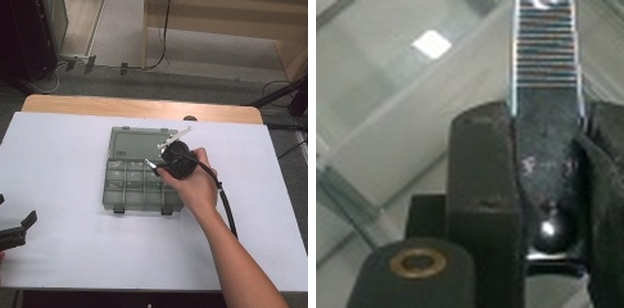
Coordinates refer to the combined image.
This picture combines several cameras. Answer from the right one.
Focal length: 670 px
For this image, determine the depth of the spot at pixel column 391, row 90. Around 168 mm.
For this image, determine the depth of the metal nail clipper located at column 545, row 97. Around 108 mm.
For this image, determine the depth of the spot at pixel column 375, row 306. Around 69 mm.
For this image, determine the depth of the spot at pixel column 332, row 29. Around 174 mm.
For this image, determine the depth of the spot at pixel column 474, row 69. Around 137 mm.
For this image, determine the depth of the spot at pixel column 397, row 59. Around 170 mm.
